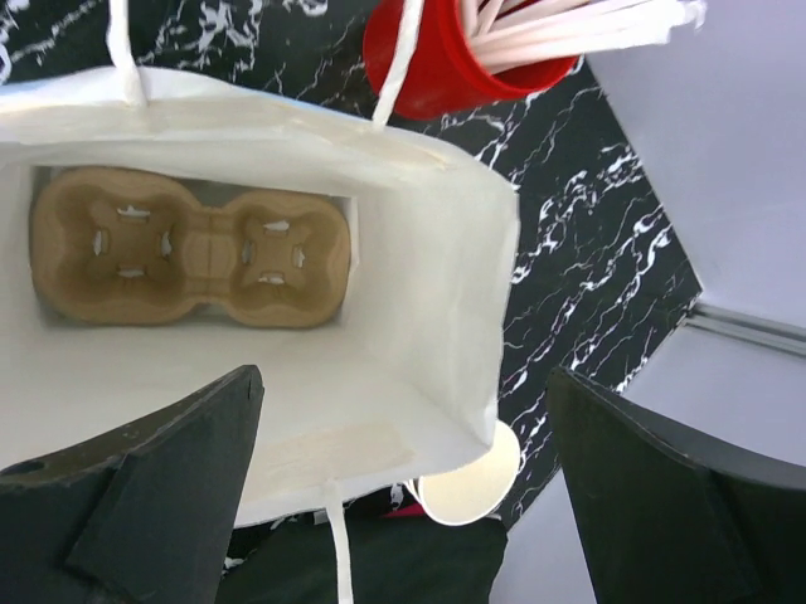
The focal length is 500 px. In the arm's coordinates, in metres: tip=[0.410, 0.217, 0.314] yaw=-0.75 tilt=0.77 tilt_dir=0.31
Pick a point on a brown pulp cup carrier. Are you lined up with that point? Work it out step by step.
Brown pulp cup carrier: at (130, 252)
Spot straight below the gripper: (251, 262)
Error right in the picture ≈ -0.089 m
Error up in the picture ≈ 0.014 m
Picture right, in the arm's axes = (cos(yaw), sin(yaw)) = (cos(-0.75), sin(-0.75)) = (0.732, -0.682)
Picture up, in the arm's axes = (-sin(yaw), cos(yaw)) = (0.682, 0.732)
Move = error right · picture right + error up · picture up = -0.089 · (0.732, -0.682) + 0.014 · (0.682, 0.732) = (-0.056, 0.071) m
Target = tip + move = (0.410, 0.217) + (-0.056, 0.071) = (0.354, 0.288) m
Distance to move = √((-0.056)² + 0.071²) = 0.090 m
Lined up (within 0.02 m)? 0.090 ≥ 0.02, so no
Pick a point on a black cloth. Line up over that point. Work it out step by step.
Black cloth: at (409, 560)
Spot straight below the gripper: (251, 262)
Error right in the picture ≈ 0.125 m
Error up in the picture ≈ -0.303 m
Picture right, in the arm's axes = (cos(yaw), sin(yaw)) = (cos(-0.75), sin(-0.75)) = (0.732, -0.682)
Picture up, in the arm's axes = (-sin(yaw), cos(yaw)) = (0.682, 0.732)
Move = error right · picture right + error up · picture up = 0.125 · (0.732, -0.682) + (-0.303) · (0.682, 0.732) = (-0.115, -0.307) m
Target = tip + move = (0.410, 0.217) + (-0.115, -0.307) = (0.295, -0.090) m
Distance to move = √((-0.115)² + (-0.307)²) = 0.328 m
Lined up before moving (within 0.02 m)? 0.328 ≥ 0.02, so no
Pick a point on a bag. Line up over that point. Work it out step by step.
Bag: at (382, 393)
Spot straight below the gripper: (251, 262)
Error right in the picture ≈ 0.042 m
Error up in the picture ≈ -0.057 m
Picture right, in the arm's axes = (cos(yaw), sin(yaw)) = (cos(-0.75), sin(-0.75)) = (0.732, -0.682)
Picture up, in the arm's axes = (-sin(yaw), cos(yaw)) = (0.682, 0.732)
Move = error right · picture right + error up · picture up = 0.042 · (0.732, -0.682) + (-0.057) · (0.682, 0.732) = (-0.008, -0.070) m
Target = tip + move = (0.410, 0.217) + (-0.008, -0.070) = (0.402, 0.147) m
Distance to move = √((-0.008)² + (-0.070)²) = 0.070 m
Lined up before moving (within 0.02 m)? 0.070 ≥ 0.02, so no
